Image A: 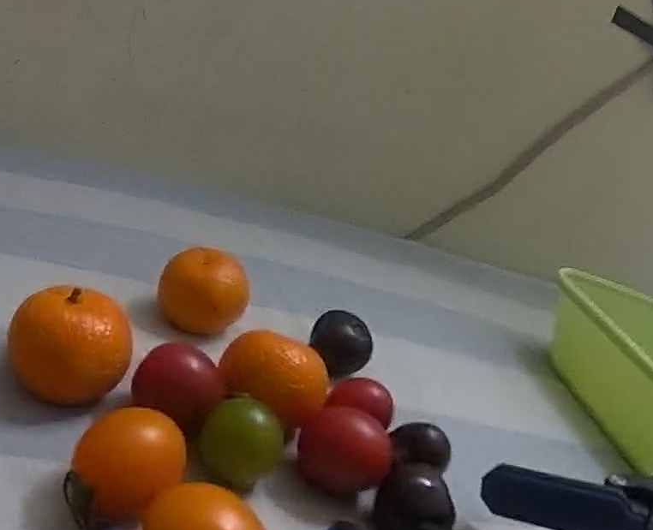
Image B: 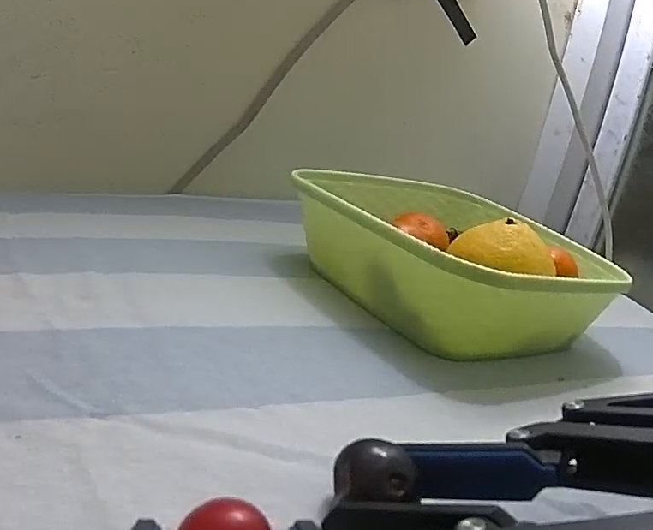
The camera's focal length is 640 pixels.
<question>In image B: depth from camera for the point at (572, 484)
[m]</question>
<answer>0.178 meters from the camera.</answer>
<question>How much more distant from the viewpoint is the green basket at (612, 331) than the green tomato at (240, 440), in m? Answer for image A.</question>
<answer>Around 0.136 meters, I think.</answer>
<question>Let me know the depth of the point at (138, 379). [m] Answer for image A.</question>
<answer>I'd estimate 0.185 meters.</answer>
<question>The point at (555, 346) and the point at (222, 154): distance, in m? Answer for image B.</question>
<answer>Around 0.306 meters, point to point.</answer>
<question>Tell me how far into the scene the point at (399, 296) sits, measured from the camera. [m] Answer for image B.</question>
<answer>I'd say 0.316 meters.</answer>
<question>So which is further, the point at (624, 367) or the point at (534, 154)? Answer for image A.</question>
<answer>The farther one is the point at (534, 154).</answer>
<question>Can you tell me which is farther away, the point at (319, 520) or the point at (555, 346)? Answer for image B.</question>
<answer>The more distant is the point at (555, 346).</answer>
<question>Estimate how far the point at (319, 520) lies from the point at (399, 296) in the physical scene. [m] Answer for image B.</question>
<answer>About 0.153 meters.</answer>
